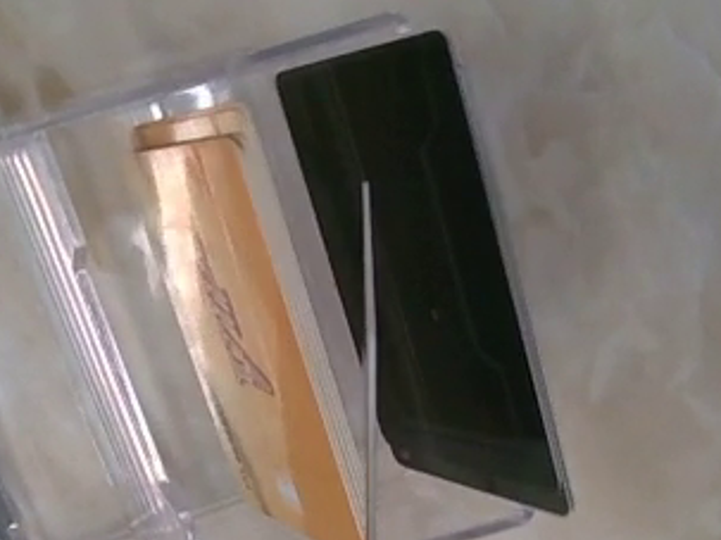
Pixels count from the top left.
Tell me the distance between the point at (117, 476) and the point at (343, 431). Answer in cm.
8.4 centimeters.

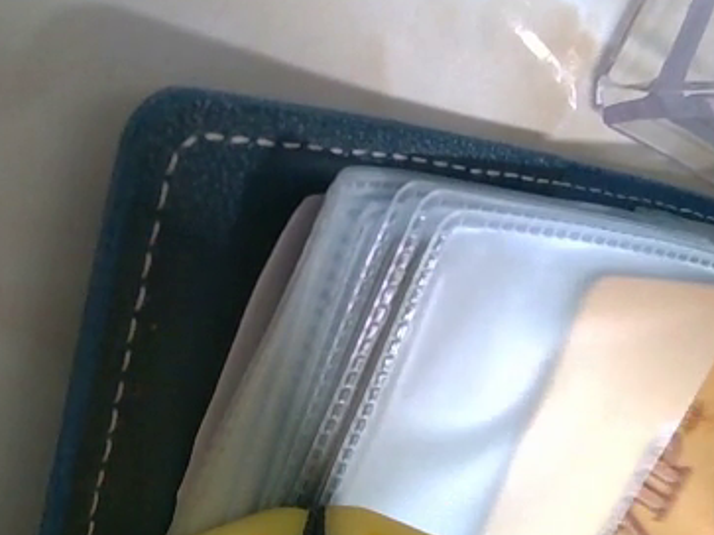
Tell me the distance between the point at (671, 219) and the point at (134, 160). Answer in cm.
8.1 centimeters.

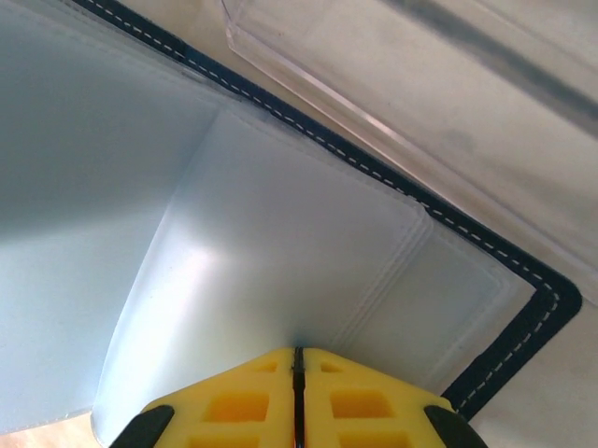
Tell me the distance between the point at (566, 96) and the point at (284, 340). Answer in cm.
8.0 centimeters.

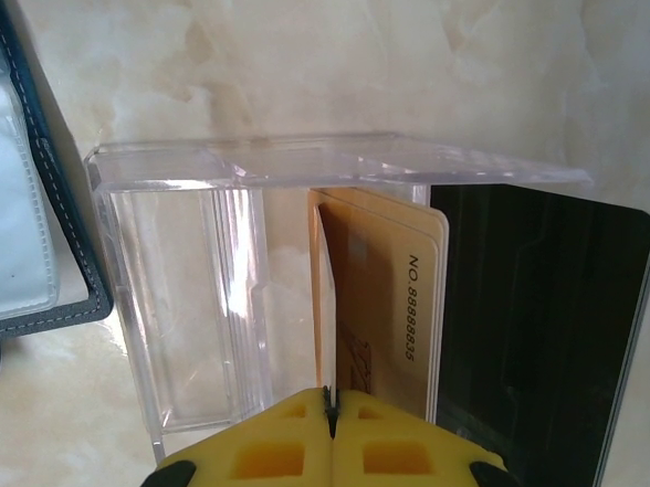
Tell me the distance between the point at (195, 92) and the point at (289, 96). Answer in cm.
2.8 centimeters.

